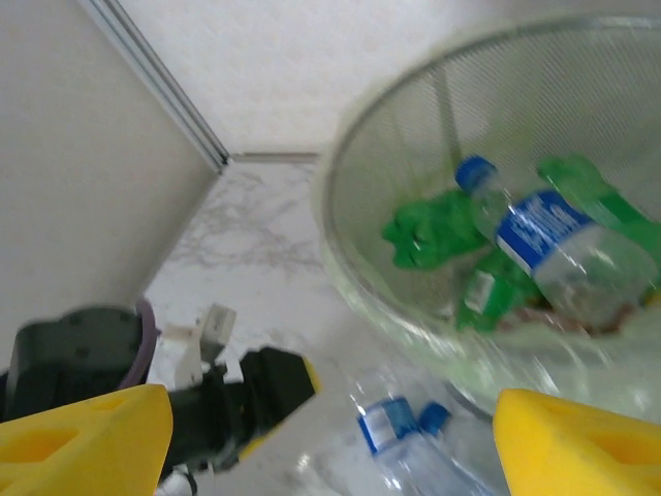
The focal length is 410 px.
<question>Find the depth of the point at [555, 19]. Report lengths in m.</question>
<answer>Approx. 0.292 m.</answer>
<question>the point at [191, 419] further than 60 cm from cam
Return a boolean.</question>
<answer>False</answer>
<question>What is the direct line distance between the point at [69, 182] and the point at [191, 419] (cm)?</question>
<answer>Approx. 56.4 cm.</answer>
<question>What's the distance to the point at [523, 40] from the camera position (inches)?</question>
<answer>Approx. 12.0 in.</answer>
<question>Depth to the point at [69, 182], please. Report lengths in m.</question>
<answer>Approx. 0.673 m.</answer>
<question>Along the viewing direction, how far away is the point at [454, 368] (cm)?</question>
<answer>Approx. 19.3 cm.</answer>
